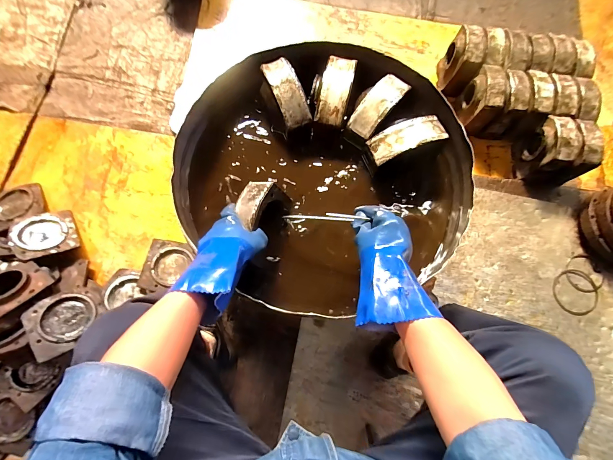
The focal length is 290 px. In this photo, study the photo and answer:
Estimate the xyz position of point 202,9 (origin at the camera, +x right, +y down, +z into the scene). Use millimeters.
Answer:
(-427, -906, 1192)

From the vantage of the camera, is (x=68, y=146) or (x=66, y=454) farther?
(x=68, y=146)

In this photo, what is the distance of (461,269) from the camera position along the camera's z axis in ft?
2.979

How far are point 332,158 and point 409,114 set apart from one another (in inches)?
7.95

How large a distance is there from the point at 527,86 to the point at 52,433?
1316 millimetres

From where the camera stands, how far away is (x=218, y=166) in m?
0.628

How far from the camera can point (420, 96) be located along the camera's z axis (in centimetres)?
63.4

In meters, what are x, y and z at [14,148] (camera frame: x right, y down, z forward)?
(-1.082, -0.300, 1.074)

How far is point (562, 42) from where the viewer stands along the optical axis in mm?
995

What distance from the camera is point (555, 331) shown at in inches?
34.42

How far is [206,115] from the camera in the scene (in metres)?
0.618

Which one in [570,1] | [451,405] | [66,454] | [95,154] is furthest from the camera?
[570,1]

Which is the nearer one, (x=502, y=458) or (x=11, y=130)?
(x=502, y=458)

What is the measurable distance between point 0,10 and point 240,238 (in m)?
1.772

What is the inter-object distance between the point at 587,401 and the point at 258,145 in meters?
0.674

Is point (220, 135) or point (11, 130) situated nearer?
point (220, 135)

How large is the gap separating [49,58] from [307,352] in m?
1.503

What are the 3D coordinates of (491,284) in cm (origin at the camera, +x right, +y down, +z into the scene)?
(57.4, 16.9, 89.9)

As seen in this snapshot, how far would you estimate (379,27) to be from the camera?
121.4 cm

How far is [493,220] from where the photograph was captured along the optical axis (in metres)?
0.957

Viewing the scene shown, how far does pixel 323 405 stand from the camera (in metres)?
0.800

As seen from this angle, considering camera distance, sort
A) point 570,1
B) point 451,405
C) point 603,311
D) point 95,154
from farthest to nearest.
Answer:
point 570,1 > point 95,154 > point 603,311 > point 451,405

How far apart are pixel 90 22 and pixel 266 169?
4.004 feet
